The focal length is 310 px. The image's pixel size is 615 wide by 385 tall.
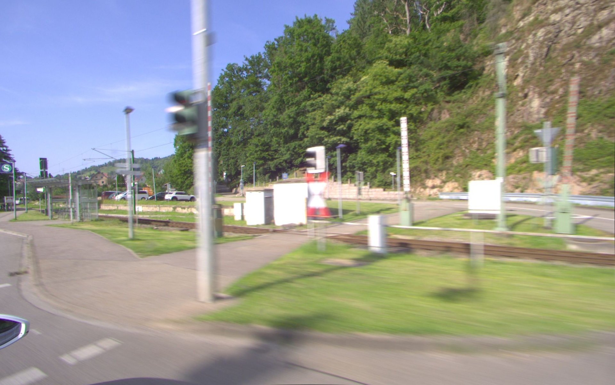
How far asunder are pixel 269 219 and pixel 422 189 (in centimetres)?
2275

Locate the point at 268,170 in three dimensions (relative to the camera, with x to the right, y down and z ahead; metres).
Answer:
(-8.09, -5.48, 64.14)

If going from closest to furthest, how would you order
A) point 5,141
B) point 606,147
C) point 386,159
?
point 606,147 → point 386,159 → point 5,141

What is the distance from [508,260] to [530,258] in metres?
0.73

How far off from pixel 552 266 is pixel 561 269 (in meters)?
0.81

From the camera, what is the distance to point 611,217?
1773cm

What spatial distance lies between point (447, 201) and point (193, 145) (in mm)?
32984

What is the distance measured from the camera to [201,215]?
4.60 meters

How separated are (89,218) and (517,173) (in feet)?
122

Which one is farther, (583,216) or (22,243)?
(583,216)

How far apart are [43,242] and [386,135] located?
3608 cm

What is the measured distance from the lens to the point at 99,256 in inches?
326

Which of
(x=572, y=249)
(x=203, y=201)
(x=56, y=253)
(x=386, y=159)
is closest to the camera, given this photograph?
(x=203, y=201)

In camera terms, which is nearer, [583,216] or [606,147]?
[583,216]

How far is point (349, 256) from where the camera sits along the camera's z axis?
8.14 m

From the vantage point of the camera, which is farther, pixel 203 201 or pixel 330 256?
pixel 330 256

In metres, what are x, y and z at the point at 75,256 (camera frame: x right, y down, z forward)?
(-6.09, 1.46, 8.24)

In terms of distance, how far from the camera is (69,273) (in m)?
6.61

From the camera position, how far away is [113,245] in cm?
1010

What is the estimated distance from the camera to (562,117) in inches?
1146

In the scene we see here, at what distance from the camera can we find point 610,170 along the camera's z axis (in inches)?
921

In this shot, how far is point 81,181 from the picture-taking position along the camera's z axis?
21482mm

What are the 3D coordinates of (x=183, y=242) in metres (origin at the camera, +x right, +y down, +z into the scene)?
(-4.55, 1.54, 11.48)
